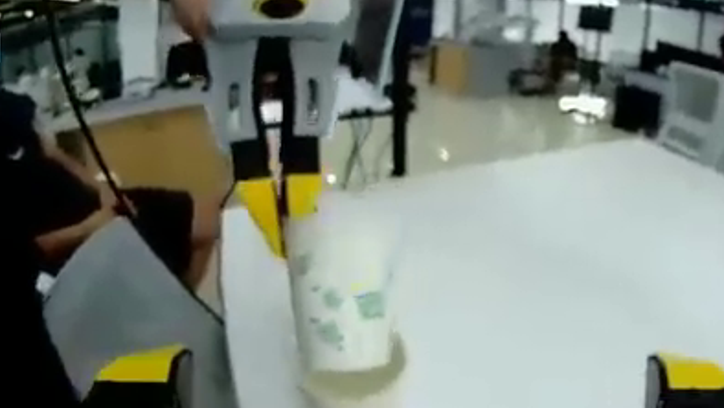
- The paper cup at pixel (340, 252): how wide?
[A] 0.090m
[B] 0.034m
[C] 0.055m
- [C]
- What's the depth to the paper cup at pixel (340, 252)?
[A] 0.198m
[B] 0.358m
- [A]
